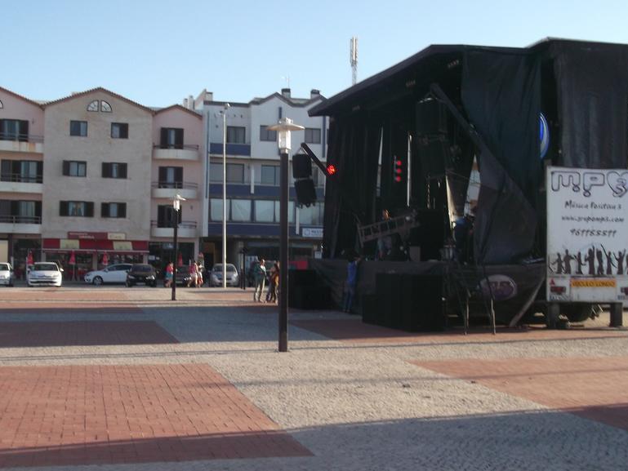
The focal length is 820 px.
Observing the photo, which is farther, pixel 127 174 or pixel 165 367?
pixel 127 174

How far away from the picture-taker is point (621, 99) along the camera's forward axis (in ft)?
63.0

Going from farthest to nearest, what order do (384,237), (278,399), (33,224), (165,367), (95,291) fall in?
(33,224) > (95,291) > (384,237) > (165,367) > (278,399)

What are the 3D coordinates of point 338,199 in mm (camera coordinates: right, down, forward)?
(826, -1213, 27566)

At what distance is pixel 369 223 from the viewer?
88.5 feet

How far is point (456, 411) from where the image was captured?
8904mm

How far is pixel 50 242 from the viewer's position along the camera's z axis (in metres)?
57.8

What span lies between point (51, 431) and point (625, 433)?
17.9ft

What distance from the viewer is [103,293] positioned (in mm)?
35096

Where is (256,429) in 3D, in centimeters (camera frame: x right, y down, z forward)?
(-55, 185, 777)

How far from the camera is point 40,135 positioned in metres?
58.0

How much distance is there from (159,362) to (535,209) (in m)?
10.1

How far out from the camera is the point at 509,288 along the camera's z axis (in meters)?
18.0

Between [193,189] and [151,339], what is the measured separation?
45.9 m

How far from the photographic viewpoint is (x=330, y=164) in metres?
27.6

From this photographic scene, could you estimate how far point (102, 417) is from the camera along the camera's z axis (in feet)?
26.8

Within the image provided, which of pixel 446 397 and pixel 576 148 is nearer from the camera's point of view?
pixel 446 397

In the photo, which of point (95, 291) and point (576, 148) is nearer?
point (576, 148)

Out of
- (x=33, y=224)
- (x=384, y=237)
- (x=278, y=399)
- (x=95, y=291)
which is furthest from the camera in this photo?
(x=33, y=224)

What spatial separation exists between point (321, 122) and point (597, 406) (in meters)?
53.6

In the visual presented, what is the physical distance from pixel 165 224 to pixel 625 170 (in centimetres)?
4469

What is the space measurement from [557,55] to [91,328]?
12.2 meters

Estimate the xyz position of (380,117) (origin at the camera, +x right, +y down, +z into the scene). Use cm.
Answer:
(219, -388, 2679)
